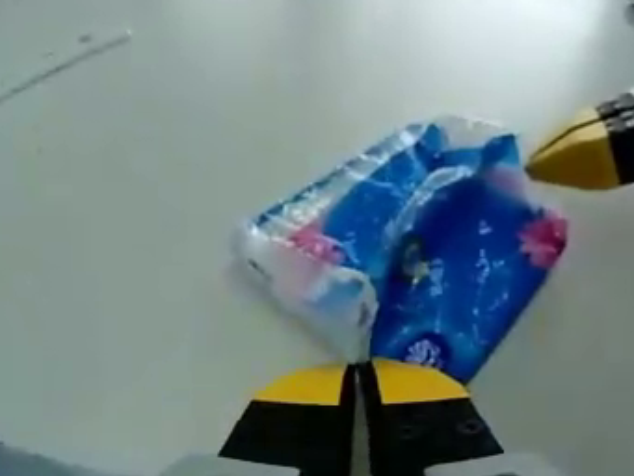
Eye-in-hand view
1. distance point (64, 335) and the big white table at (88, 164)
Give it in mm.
~104 mm
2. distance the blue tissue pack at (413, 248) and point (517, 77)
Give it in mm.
~251 mm
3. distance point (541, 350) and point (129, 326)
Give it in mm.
~174 mm
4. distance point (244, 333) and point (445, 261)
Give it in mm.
~85 mm
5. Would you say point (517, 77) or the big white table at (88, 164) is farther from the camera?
Point (517, 77)
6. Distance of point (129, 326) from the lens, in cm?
~14.5 cm
